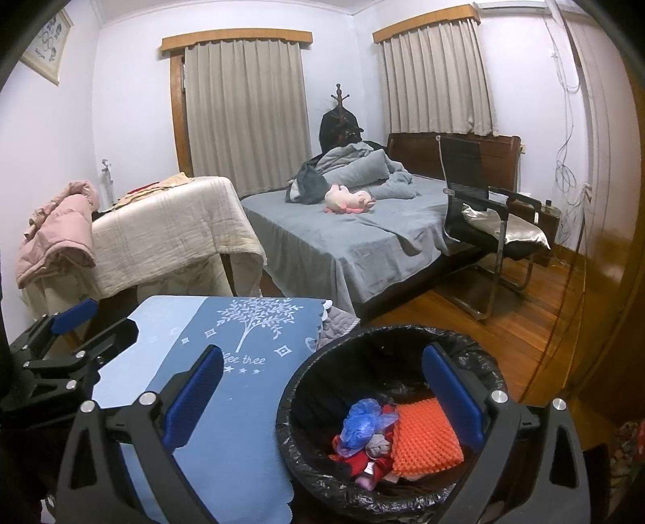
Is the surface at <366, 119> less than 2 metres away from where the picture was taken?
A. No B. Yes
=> A
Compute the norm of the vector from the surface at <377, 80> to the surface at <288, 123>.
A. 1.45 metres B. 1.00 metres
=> A
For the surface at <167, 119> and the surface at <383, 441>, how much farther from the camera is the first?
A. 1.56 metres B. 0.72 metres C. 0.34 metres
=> A
